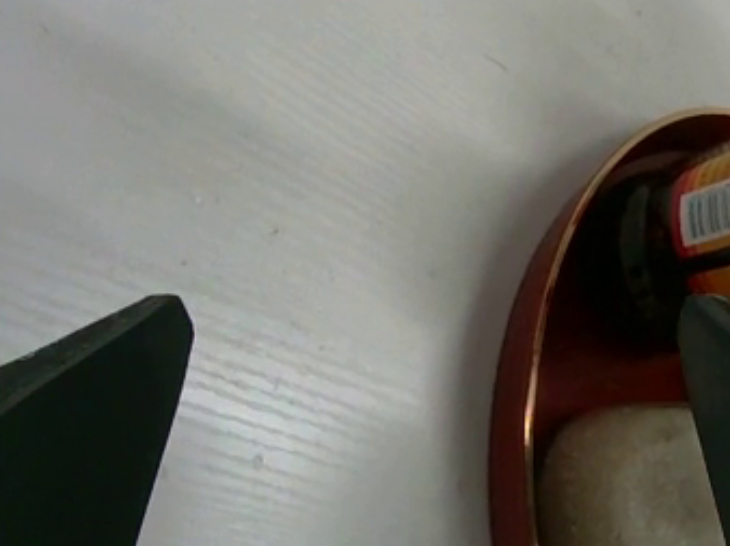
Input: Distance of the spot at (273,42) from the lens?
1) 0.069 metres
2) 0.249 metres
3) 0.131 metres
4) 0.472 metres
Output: 2
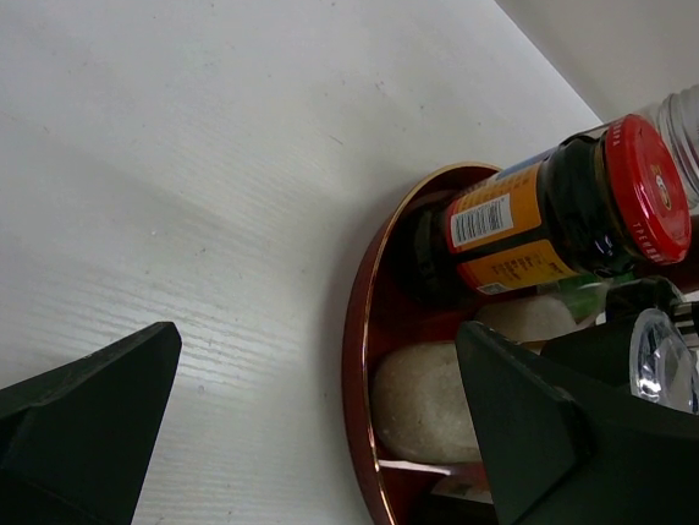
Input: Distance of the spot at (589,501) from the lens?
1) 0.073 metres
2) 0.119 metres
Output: 1
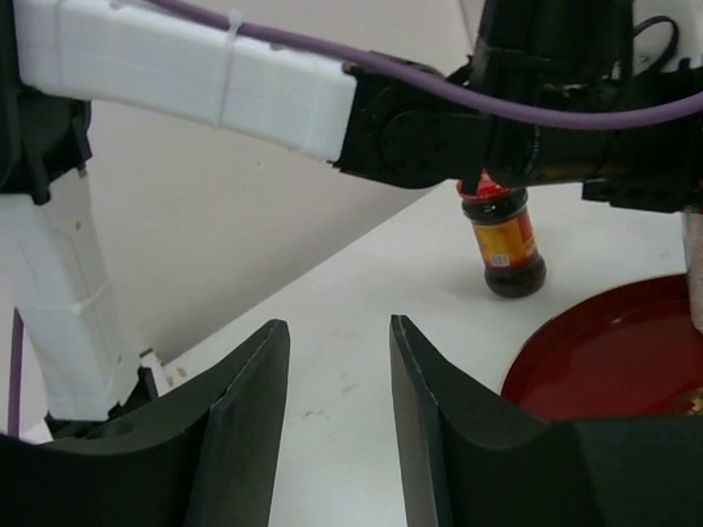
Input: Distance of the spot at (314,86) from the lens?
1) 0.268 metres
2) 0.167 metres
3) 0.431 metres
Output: 1
